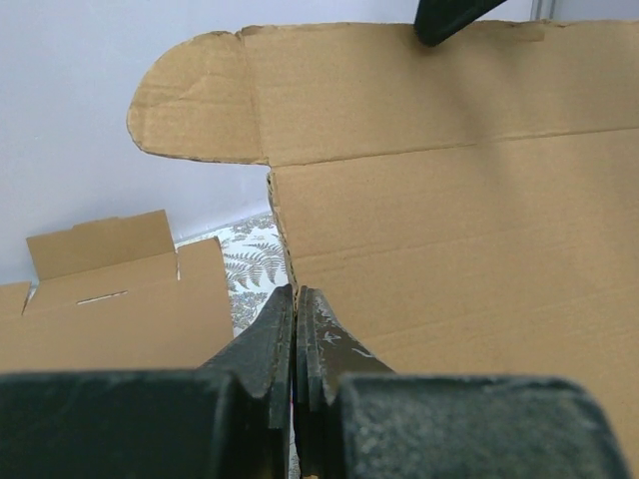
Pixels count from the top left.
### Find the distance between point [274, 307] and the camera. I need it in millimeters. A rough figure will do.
117

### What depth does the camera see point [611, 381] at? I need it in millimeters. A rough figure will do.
211

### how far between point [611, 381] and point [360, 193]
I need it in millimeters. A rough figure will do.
156

